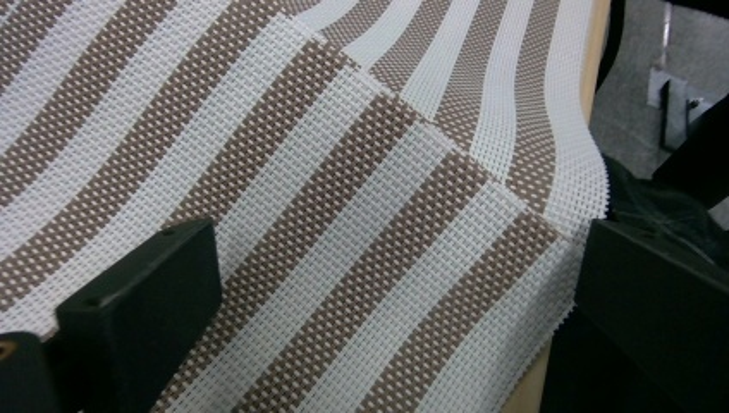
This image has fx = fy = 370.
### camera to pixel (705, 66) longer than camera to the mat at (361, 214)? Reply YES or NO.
YES

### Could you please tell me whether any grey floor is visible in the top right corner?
Yes, it is

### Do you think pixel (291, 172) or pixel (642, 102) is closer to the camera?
Pixel (291, 172)

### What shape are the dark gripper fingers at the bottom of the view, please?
Roughly rectangular blocks

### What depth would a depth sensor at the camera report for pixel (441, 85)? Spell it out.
Thirteen centimetres

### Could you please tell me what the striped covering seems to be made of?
Woven plastic or fabric

